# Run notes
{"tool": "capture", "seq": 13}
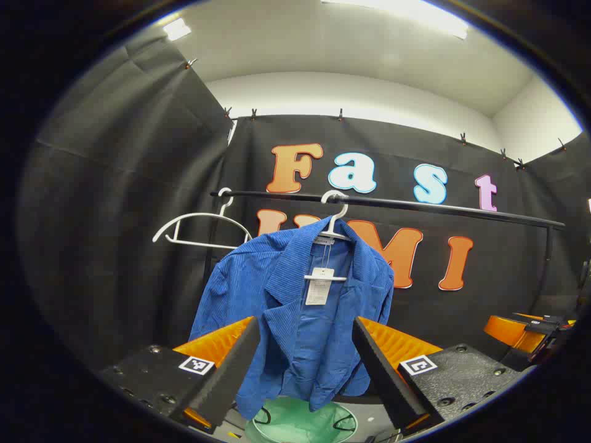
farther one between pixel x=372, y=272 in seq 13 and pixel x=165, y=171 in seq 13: pixel x=165, y=171 in seq 13
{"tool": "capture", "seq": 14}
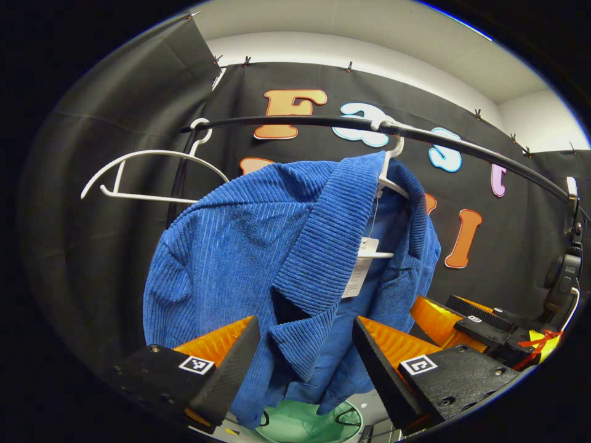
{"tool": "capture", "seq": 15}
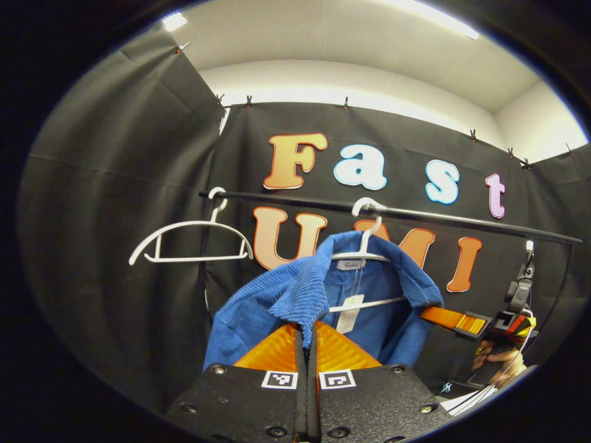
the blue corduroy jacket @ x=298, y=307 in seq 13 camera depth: 311 millimeters
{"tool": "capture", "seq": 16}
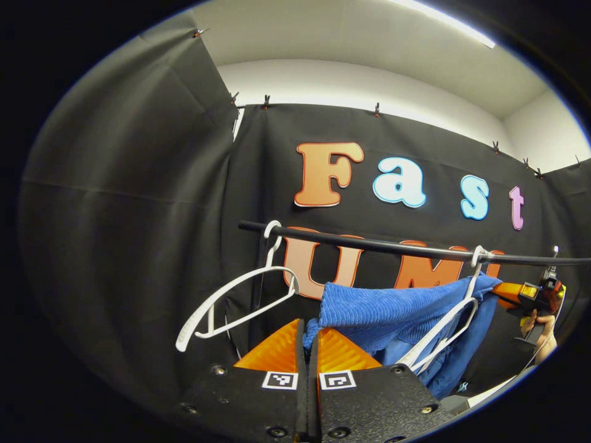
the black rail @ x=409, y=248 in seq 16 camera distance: 234 millimeters
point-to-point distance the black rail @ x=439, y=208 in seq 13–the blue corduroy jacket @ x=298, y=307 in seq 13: 326 millimeters
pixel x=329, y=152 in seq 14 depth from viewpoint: 676 millimeters
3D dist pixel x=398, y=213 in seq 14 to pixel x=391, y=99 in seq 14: 794 millimeters
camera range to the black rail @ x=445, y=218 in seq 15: 223 millimeters
